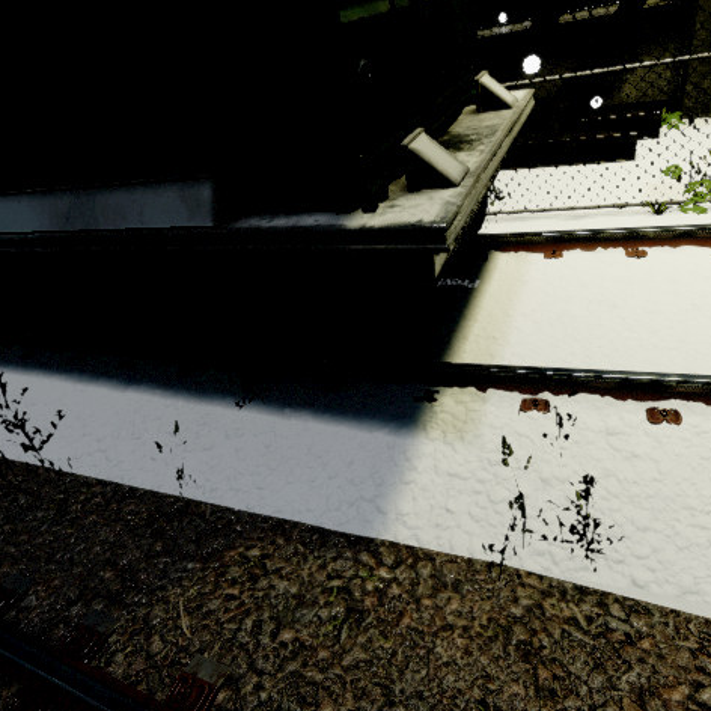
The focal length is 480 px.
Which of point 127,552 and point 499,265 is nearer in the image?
point 127,552

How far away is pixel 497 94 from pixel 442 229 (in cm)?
218

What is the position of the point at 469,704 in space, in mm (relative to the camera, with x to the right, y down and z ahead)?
(466, 1410, 1951)

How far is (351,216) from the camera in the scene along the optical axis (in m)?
2.49

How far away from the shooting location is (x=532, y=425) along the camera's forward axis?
2.93 meters

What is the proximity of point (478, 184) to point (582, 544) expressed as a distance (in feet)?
6.46

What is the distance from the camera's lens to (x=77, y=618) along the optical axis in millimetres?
2664

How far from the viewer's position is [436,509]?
2720mm

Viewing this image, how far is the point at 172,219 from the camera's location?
291cm

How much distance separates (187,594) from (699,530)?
2628 millimetres

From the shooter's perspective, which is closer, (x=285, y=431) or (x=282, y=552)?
(x=282, y=552)

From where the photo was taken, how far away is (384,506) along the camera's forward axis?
9.23 ft

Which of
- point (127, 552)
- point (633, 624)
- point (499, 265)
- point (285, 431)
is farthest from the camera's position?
point (499, 265)

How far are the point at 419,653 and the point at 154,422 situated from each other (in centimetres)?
266

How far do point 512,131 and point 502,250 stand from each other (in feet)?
4.85

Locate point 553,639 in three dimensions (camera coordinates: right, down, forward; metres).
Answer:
(0.88, 1.25, 2.10)

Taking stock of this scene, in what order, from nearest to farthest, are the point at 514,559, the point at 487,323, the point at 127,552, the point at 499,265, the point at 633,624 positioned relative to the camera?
the point at 633,624, the point at 514,559, the point at 127,552, the point at 487,323, the point at 499,265

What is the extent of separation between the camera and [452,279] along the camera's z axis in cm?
458

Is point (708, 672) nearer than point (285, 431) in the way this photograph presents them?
Yes

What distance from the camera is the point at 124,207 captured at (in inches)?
121

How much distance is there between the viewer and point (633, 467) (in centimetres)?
254

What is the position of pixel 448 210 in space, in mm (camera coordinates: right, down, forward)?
(451, -701, 2281)

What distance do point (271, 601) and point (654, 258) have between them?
4059 mm
